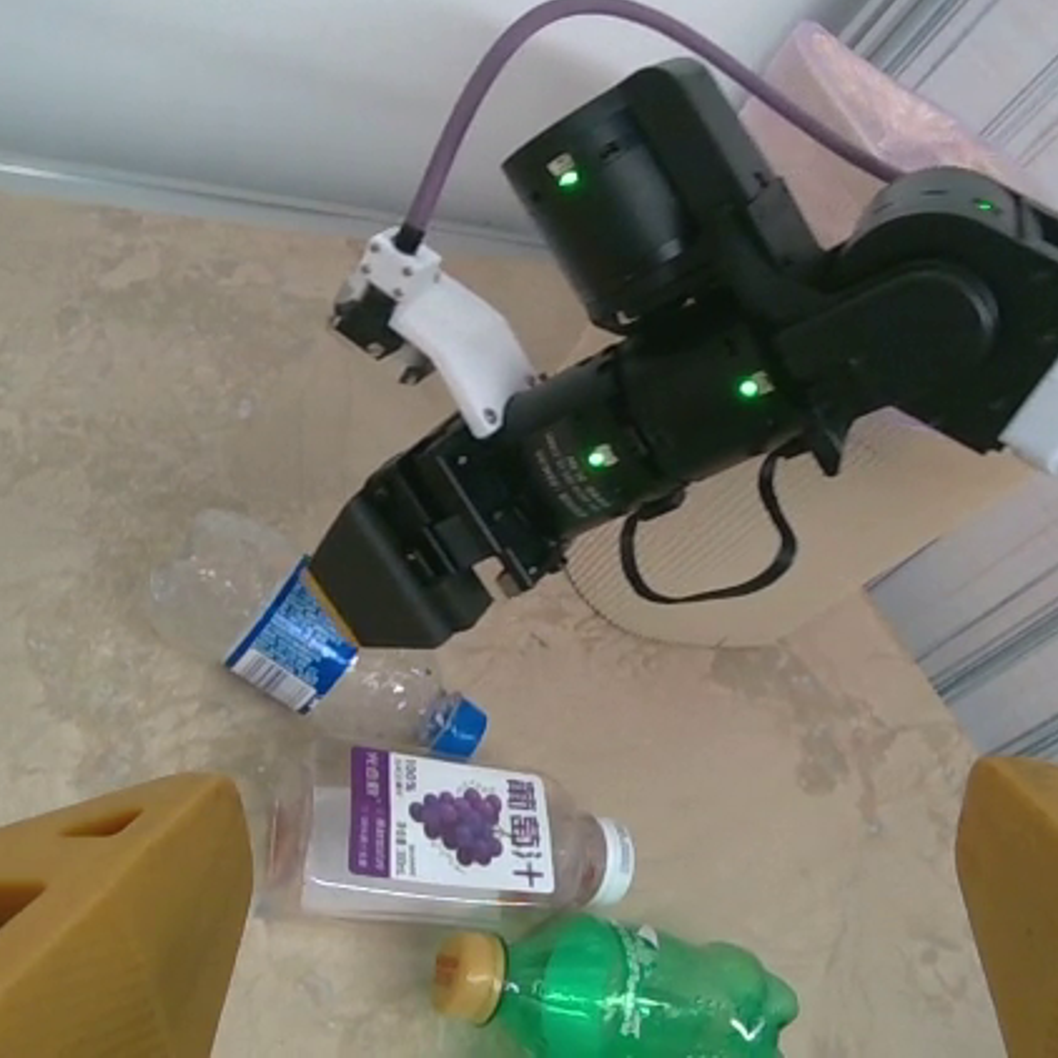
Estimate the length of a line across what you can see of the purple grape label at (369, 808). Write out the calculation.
Real size ≈ 4.9 cm
Opposite edges: (369, 750), (369, 876)
Size in the image = 876 - 750 = 126 px
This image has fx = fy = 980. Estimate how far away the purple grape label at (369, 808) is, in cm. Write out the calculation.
Depth = focal length · real size / size in the image = 980 · 4.9 / 126 = 38.1 cm
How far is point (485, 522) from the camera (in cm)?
33.0
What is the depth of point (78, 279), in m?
0.524
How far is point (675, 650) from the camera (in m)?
0.619
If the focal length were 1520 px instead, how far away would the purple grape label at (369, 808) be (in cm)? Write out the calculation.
Depth = focal length · real size / size in the image = 1520 · 4.9 / 126 = 59.1 cm
